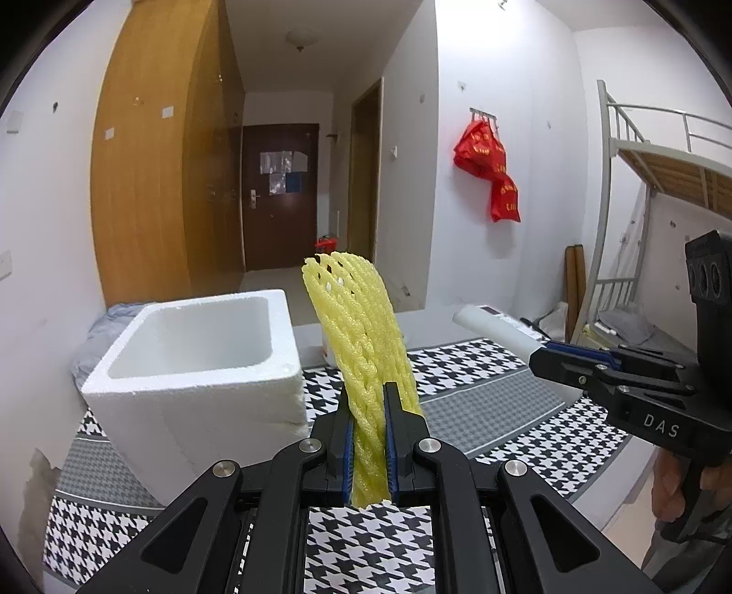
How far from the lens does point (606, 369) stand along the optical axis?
0.111 m

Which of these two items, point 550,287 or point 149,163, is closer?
point 149,163

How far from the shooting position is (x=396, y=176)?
1714mm

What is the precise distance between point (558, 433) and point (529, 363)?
25.9cm

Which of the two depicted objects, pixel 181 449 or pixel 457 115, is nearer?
pixel 181 449

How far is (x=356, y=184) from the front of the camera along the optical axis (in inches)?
103.26

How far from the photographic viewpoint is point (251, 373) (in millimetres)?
168

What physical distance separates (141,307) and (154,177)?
0.654 meters

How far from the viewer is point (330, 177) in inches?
134.45

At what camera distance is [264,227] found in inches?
137.91

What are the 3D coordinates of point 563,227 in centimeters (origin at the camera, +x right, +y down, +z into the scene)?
(155.1, -71.6, 175.5)

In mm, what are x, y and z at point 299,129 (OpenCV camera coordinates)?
(-921, -2535, 3088)

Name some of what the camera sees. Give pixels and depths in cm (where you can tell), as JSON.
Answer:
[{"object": "white foam", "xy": [499, 331], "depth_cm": 17.6}, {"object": "yellow foam net sleeve", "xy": [362, 334]}, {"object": "white styrofoam box", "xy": [192, 361], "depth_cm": 29.3}]

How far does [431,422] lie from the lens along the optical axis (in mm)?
345

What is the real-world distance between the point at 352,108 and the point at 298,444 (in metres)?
3.165

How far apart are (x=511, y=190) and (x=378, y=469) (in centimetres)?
170.5

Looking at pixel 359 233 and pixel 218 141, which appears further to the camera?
pixel 359 233

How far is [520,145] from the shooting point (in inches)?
53.36
